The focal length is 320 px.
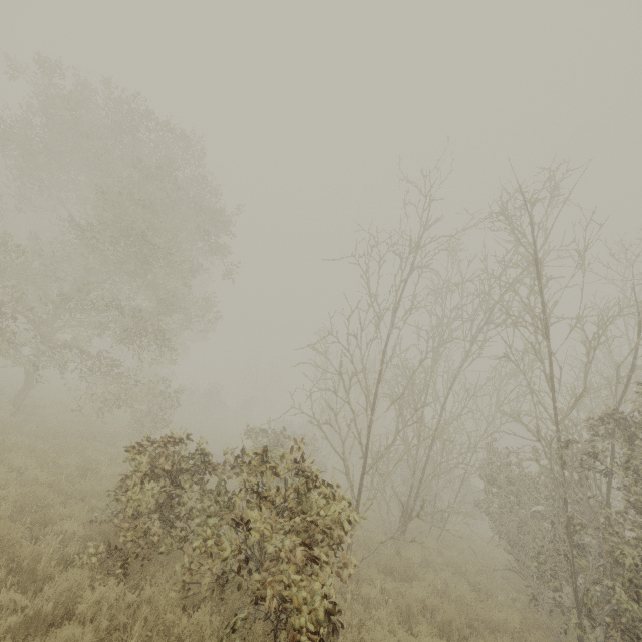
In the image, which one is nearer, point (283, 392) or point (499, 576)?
point (499, 576)

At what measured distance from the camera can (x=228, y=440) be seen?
23.0 meters

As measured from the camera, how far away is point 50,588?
424cm

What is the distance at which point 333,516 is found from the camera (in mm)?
4453

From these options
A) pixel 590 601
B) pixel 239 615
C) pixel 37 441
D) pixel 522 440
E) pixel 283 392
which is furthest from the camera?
pixel 283 392

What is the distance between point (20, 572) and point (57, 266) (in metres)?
16.8

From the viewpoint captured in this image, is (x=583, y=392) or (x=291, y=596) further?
(x=583, y=392)

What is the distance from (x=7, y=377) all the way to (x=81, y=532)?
2023 cm

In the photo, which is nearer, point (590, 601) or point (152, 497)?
point (152, 497)

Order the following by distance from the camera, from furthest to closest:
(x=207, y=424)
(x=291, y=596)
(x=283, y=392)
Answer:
(x=283, y=392) → (x=207, y=424) → (x=291, y=596)

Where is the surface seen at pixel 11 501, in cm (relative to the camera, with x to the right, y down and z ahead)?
(-558, 325, 579)

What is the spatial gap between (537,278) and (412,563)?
305 inches

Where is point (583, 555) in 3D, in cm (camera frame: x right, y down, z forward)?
(629, 562, 770)

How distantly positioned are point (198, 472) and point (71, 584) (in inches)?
86.7

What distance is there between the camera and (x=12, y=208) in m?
22.3

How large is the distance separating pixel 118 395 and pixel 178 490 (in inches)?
421

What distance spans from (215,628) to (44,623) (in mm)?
2052

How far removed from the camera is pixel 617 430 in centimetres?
679

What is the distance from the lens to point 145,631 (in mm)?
4023

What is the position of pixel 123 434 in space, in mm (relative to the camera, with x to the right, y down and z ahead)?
(-8803, 5085, 14336)

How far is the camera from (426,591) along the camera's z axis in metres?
7.29

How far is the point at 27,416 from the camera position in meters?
13.0

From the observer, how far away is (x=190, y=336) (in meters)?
30.6
